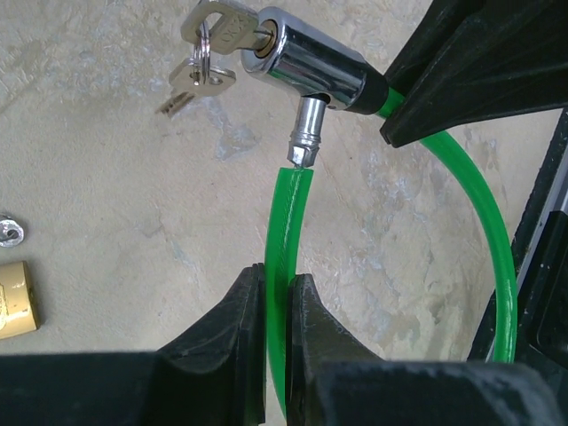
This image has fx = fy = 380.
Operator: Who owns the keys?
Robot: Can't tell from the photo.
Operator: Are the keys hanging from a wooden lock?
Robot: No, the lock holding the keys is shiny metal.
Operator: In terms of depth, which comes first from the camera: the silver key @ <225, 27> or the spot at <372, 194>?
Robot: The silver key @ <225, 27>.
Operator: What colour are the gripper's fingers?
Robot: The gripper's fingers are black.
